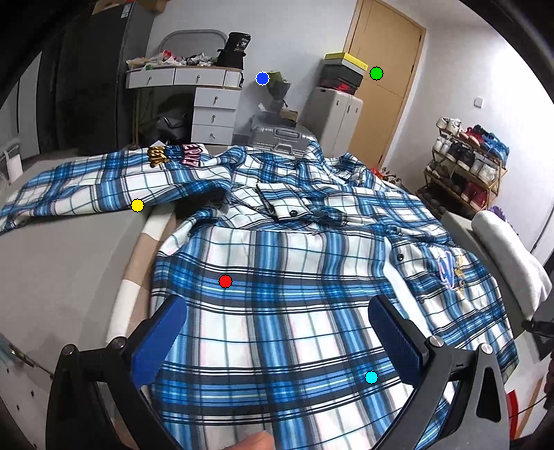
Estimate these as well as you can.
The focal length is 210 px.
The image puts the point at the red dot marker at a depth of 178 mm.
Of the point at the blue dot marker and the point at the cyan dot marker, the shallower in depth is the point at the cyan dot marker.
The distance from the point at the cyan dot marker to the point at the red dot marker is 151 mm.
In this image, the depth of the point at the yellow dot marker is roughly 173 mm.
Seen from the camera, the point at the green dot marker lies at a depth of 1426 mm.
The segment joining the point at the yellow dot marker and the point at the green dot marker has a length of 2247 mm.
